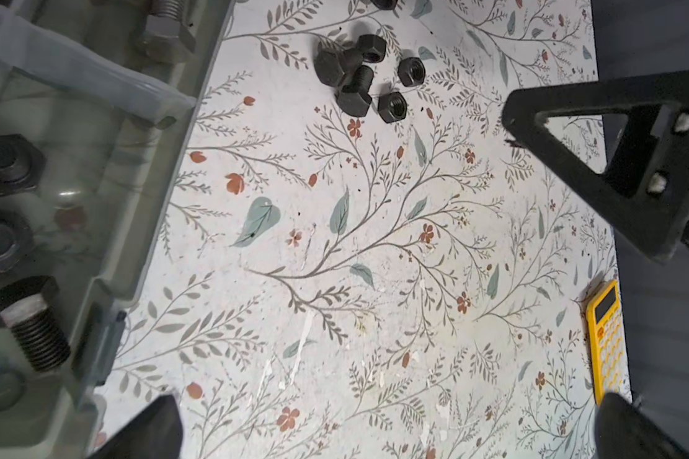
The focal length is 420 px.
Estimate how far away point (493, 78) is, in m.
0.432
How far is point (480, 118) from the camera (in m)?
0.413
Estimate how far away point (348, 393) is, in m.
0.287
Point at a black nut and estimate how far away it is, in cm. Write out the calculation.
Position in the image: (8, 162)
Edge pixels: (5, 135), (10, 194)
Apparent size = sqrt((10 - 5)**2 + (194 - 135)**2) = 59 px
Actual size ~ 2.3 cm
Depth = focal length * actual size / apparent size = 420 * 2.3 / 59 = 16.4 cm
